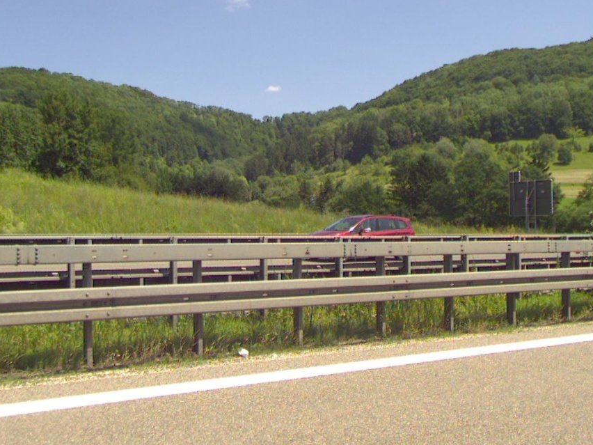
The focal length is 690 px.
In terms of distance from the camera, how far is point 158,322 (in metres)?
7.89

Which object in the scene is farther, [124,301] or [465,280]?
[465,280]

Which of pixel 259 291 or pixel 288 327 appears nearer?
pixel 259 291

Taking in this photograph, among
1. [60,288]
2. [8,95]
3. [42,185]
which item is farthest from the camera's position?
[8,95]

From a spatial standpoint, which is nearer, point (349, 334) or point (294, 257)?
point (294, 257)

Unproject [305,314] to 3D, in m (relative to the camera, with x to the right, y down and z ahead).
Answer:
(0.10, 1.17, 9.14)

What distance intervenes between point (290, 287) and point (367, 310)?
235 centimetres

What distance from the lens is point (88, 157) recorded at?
61.7m

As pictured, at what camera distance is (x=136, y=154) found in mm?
74856

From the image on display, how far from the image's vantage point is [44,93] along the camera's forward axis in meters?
62.5

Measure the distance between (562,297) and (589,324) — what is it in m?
1.86

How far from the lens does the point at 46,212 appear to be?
2787 centimetres

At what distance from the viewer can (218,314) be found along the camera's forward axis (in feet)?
29.0

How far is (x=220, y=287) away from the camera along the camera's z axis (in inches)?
292

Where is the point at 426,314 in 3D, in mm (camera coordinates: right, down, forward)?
(1783, 1231, 9827)

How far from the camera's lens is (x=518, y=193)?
4340 cm

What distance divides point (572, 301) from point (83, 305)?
339 inches

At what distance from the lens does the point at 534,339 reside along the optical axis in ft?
27.4

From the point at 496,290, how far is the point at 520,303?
1.45 feet

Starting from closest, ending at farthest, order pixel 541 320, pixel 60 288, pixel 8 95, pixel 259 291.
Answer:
pixel 60 288
pixel 259 291
pixel 541 320
pixel 8 95

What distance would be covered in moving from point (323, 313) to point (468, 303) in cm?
222

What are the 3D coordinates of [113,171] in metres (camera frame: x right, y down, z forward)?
(-18.42, -4.93, 67.31)

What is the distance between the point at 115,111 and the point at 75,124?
10.8 meters
